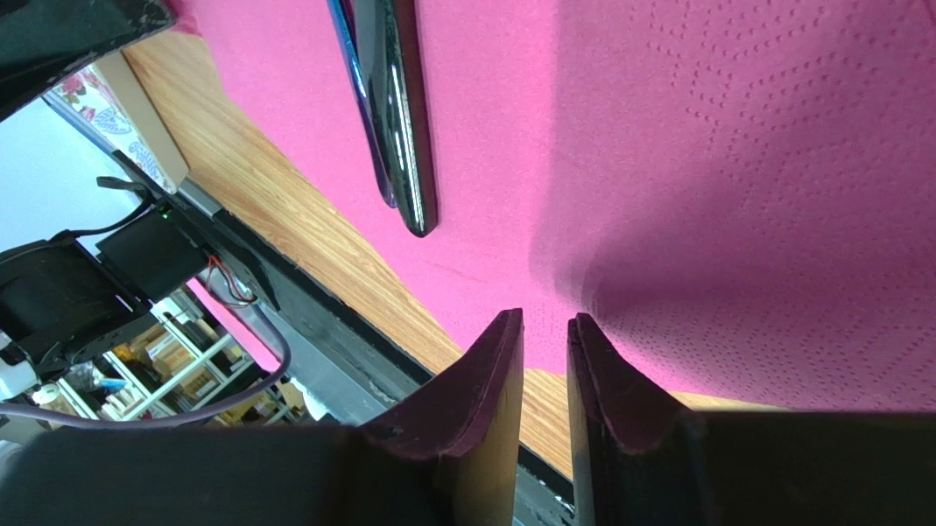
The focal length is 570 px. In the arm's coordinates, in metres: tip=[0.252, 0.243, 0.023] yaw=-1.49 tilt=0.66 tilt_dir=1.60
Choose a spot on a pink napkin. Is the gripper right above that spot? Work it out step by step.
Pink napkin: pixel (721, 165)
Spot straight below the gripper: (563, 298)
Error right in the picture: about 0.033 m
Error up in the picture: about 0.064 m
Picture right, in the arm's axes = (cos(yaw), sin(yaw)) = (cos(-1.49), sin(-1.49)) = (0.081, -0.997)
Picture up, in the arm's axes = (-sin(yaw), cos(yaw)) = (0.997, 0.081)
Move = error right * picture right + error up * picture up = 0.033 * (0.081, -0.997) + 0.064 * (0.997, 0.081) = (0.066, -0.028) m
Target = tip + move = (0.252, 0.243) + (0.066, -0.028) = (0.318, 0.215) m
Distance to move = sqrt(0.066^2 + (-0.028)^2) = 0.072 m
Lined up (within 0.02 m)? 0.072 >= 0.02, so no
